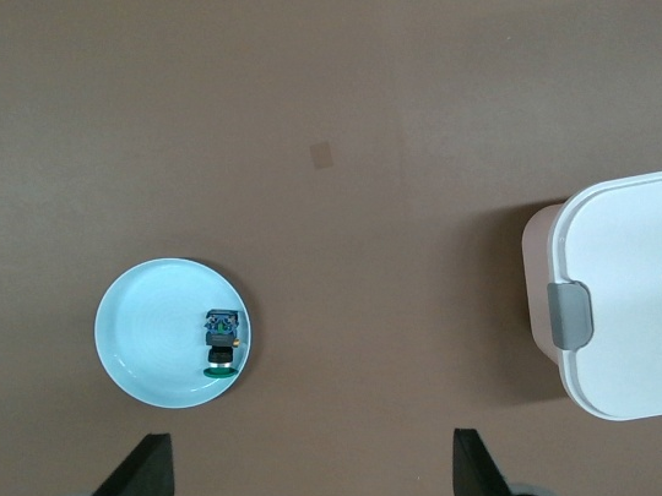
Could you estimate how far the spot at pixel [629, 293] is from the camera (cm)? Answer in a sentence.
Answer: The depth of the spot at pixel [629, 293] is 43.7 centimetres.
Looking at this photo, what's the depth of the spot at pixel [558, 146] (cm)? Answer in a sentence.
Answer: The spot at pixel [558, 146] is at a depth of 58.0 centimetres.
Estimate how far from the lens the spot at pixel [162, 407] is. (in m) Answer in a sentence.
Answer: The spot at pixel [162, 407] appears at a camera distance of 0.600 metres.
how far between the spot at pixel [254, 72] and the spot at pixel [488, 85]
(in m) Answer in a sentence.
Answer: distance from the spot at pixel [254, 72] to the spot at pixel [488, 85] is roughly 0.282 metres
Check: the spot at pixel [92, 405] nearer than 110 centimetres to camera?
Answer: Yep.
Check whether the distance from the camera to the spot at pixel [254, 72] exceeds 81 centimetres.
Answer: Nope.
